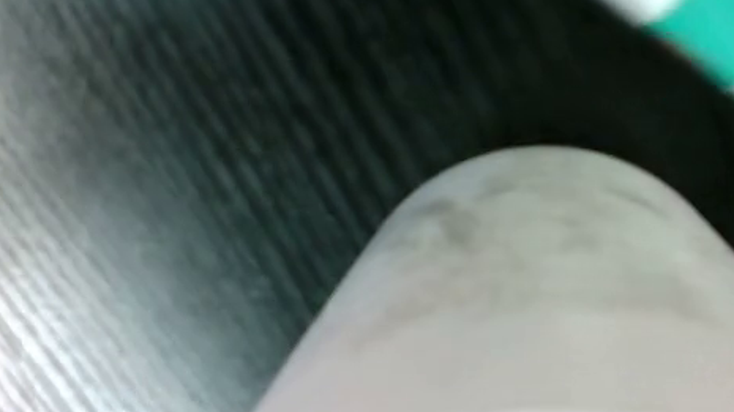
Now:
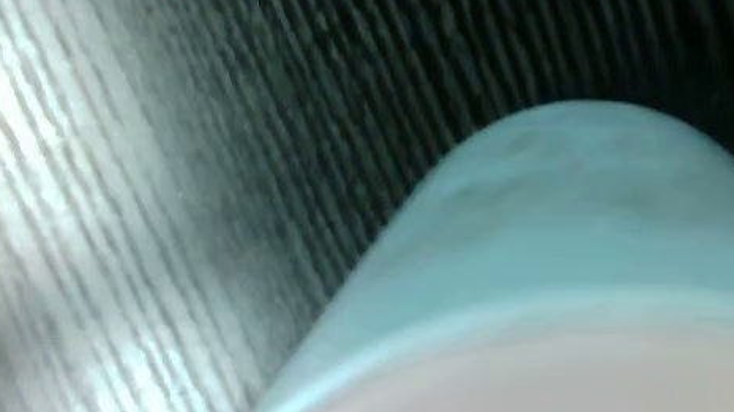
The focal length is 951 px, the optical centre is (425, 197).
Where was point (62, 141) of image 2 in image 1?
out of view
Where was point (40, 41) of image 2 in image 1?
out of view
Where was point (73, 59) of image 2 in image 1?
out of view
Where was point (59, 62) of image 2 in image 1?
out of view
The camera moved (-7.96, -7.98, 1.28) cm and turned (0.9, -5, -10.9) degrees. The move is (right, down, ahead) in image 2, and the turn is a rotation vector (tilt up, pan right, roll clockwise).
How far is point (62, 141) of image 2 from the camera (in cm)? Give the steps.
Same point in image 1: out of view, so can't triangulate
Estimated depth ≈ 18.0 cm
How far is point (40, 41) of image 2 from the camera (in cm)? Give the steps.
Same point in image 1: out of view, so can't triangulate
Estimated depth ≈ 17.6 cm
